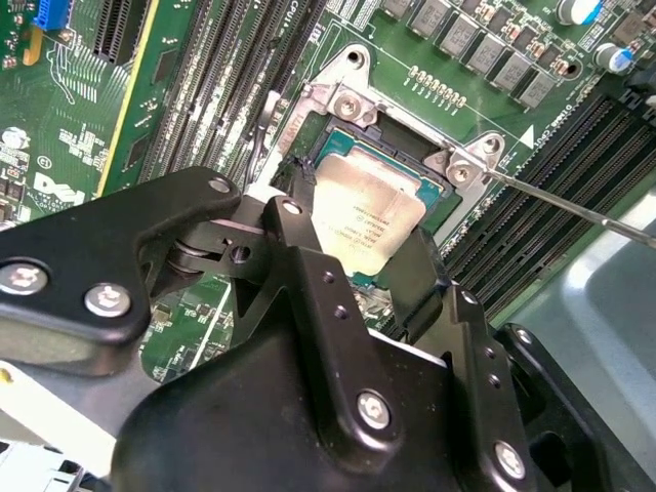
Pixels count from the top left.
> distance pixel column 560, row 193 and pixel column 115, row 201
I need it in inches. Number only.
5.7
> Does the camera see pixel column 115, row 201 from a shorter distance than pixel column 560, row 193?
yes
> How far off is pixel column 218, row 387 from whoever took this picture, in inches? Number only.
2.4
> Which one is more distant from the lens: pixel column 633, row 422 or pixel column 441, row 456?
pixel column 633, row 422
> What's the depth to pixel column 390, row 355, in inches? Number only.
3.3
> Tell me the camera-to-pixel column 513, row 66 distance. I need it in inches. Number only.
4.8
